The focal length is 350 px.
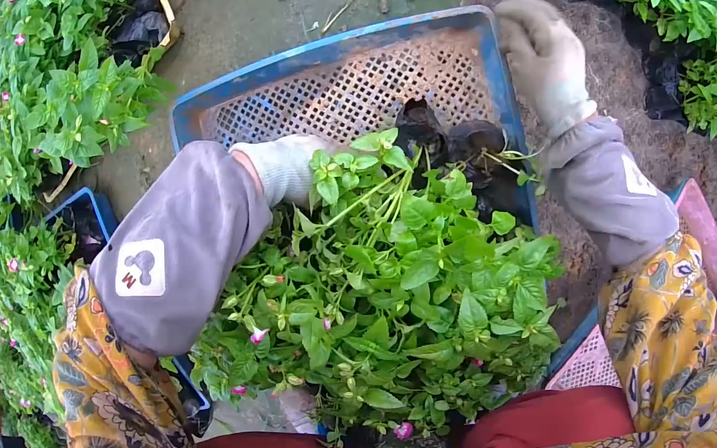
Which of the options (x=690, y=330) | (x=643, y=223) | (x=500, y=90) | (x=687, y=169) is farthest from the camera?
(x=687, y=169)

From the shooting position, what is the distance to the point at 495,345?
0.280 m

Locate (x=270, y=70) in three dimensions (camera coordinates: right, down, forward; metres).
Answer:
(-0.111, -0.175, 0.373)

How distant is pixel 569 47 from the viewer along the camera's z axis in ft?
0.763

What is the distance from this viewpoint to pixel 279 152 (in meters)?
0.286

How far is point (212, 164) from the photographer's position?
0.243 meters

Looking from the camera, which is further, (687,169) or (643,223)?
(687,169)

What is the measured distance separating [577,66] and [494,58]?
110 millimetres

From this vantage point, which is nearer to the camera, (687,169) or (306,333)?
(306,333)

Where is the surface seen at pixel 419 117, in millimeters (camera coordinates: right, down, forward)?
(65, -117, 364)

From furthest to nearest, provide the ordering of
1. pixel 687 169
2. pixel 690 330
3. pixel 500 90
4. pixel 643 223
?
pixel 687 169
pixel 500 90
pixel 643 223
pixel 690 330

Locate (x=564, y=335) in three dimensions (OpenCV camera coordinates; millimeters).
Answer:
(340, 203, 497)

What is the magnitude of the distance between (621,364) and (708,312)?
10.3 centimetres

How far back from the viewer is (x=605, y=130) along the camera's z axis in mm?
242

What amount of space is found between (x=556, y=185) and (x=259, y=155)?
0.279 metres

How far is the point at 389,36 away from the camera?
349 millimetres

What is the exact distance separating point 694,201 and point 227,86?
744mm

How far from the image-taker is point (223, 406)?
596 millimetres

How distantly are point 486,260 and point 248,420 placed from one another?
60.3 cm

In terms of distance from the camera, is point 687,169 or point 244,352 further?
point 687,169

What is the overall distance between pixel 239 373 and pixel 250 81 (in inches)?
12.74

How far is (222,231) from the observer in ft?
0.783

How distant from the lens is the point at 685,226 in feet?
1.402
